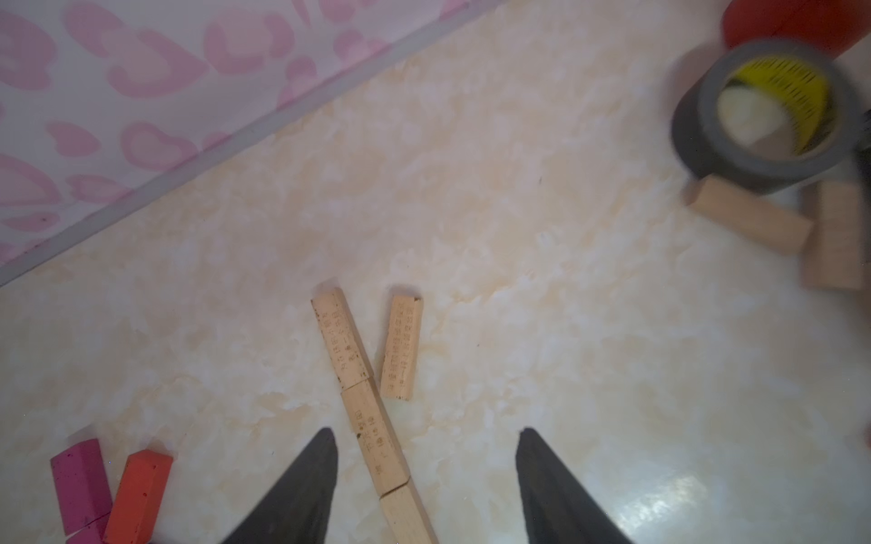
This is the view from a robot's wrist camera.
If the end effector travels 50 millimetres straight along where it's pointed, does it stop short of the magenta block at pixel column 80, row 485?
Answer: yes
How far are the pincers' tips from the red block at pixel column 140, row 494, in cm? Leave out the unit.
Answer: 29.5
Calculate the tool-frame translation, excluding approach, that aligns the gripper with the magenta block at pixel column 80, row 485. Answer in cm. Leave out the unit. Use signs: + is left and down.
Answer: (+28.3, +17.2)
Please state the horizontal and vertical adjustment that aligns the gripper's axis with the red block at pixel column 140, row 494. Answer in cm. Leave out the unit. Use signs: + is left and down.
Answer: (+22.7, +17.1)
